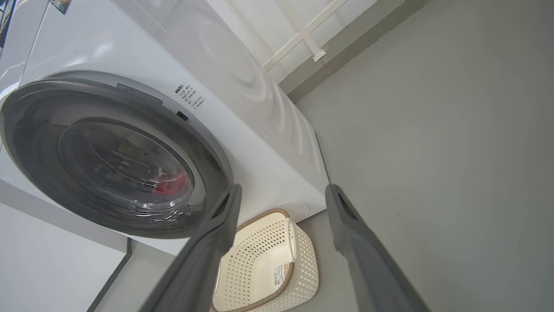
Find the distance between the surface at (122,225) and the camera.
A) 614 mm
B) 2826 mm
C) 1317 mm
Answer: A)
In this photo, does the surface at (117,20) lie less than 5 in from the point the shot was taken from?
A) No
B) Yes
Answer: A)
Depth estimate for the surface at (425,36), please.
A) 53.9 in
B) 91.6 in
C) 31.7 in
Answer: C)
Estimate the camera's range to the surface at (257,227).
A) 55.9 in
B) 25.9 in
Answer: B)
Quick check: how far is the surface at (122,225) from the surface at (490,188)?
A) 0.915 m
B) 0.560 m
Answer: A)
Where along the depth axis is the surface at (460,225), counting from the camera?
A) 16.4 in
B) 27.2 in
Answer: A)
